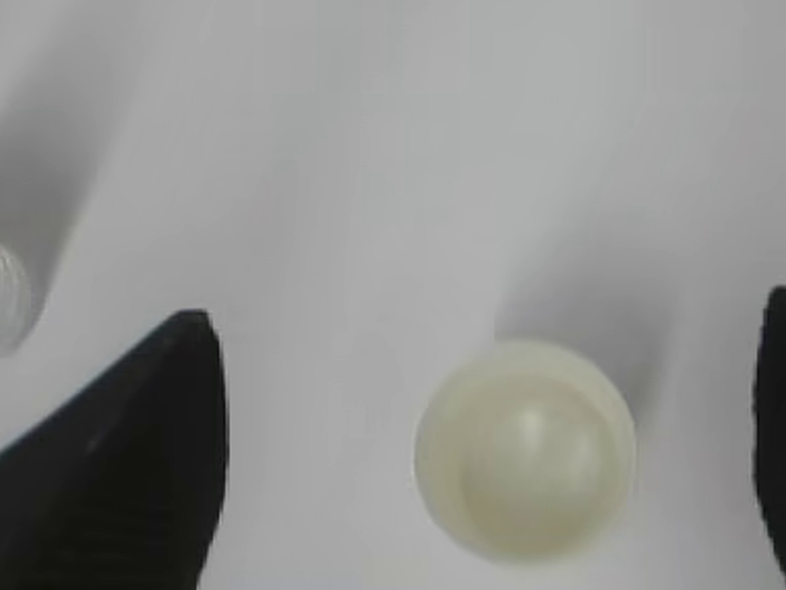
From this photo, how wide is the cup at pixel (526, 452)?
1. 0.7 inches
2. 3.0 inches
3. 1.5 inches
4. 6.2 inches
2
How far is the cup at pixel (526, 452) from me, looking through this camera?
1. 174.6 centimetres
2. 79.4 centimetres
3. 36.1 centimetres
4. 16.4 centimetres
3
